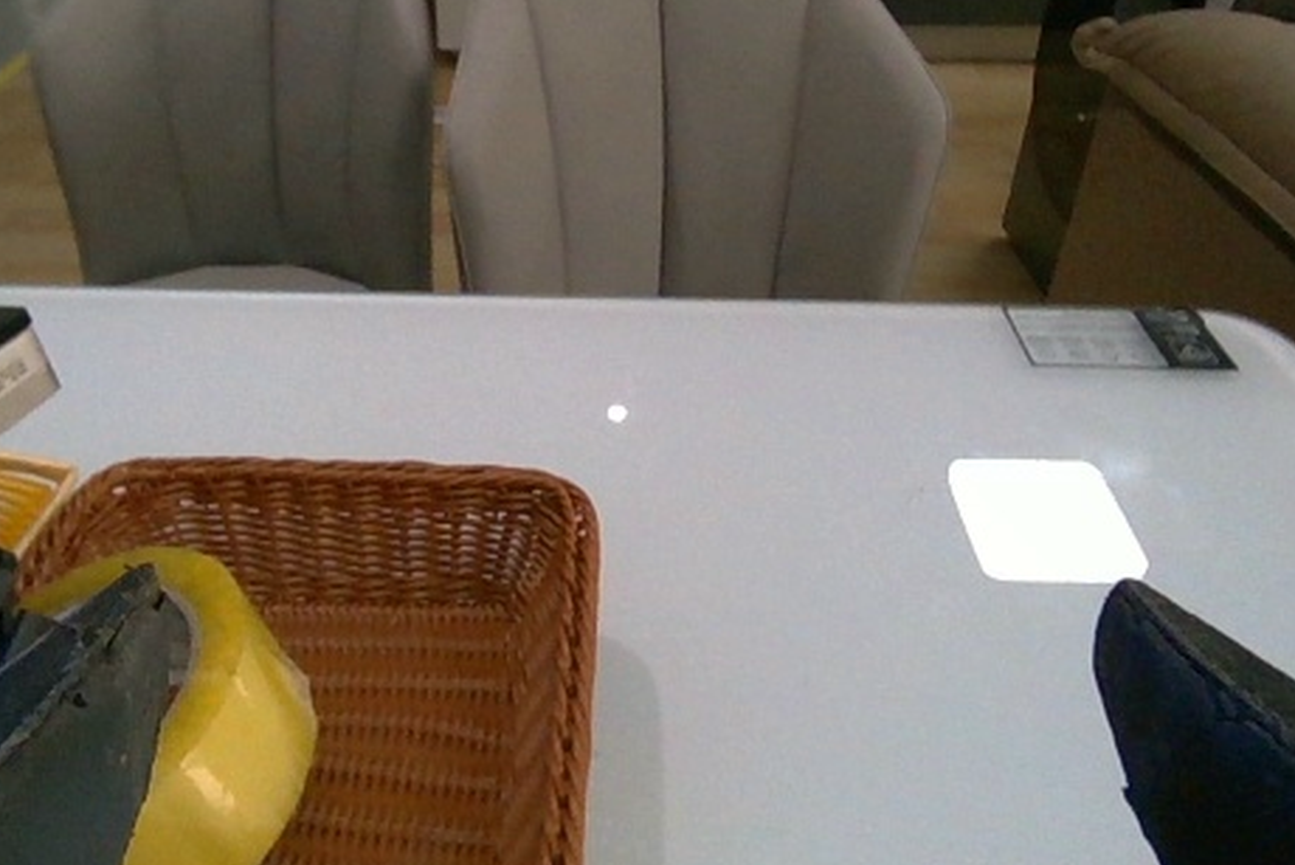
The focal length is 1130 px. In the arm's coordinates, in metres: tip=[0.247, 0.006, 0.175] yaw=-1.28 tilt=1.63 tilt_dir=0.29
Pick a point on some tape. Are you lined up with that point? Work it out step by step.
Tape: at (237, 736)
Where the gripper would land if lowered straight down: below the image
Error right in the image ≈ -0.104 m
Error up in the image ≈ 0.167 m
Image right, in the arm's axes = (cos(yaw), sin(yaw)) = (cos(-1.28), sin(-1.28)) = (0.287, -0.958)
Image up, in the arm's axes = (-sin(yaw), cos(yaw)) = (0.958, 0.287)
Move = error right × image right + error up × image up = -0.104 × (0.287, -0.958) + 0.167 × (0.958, 0.287) = (0.130, 0.148) m
Goal = tip + move = (0.247, 0.006) + (0.130, 0.148) = (0.377, 0.154) m
Length of the move = √(0.130² + 0.148²) = 0.197 m
Lined up (within 0.02 m)? 0.197 ≥ 0.02, so no
